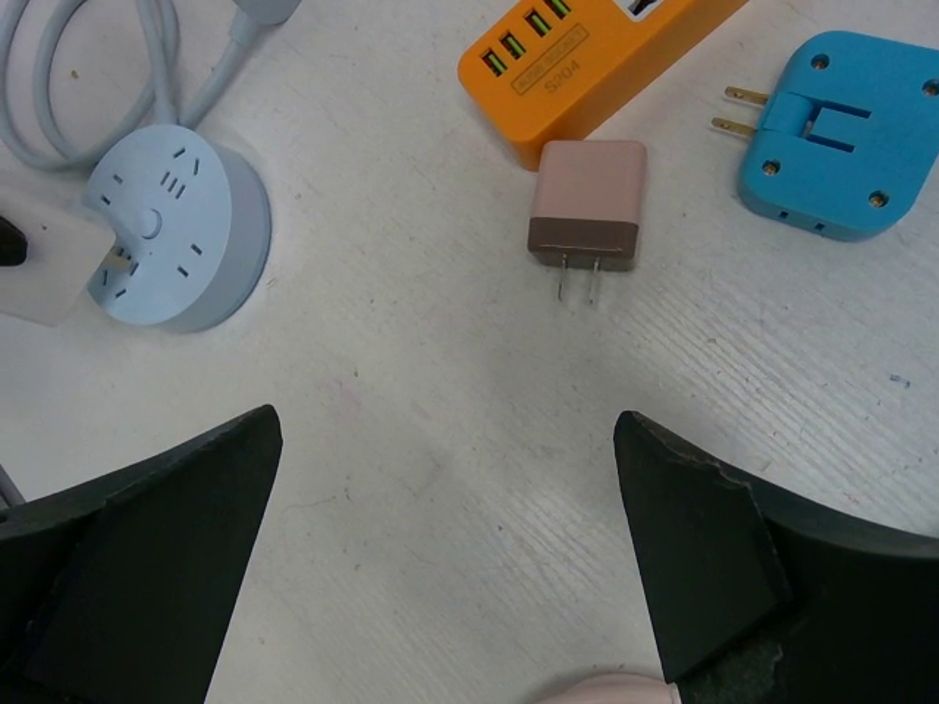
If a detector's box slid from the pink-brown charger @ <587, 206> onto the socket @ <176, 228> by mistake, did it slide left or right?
left
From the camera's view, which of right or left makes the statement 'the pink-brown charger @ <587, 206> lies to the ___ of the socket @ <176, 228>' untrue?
left
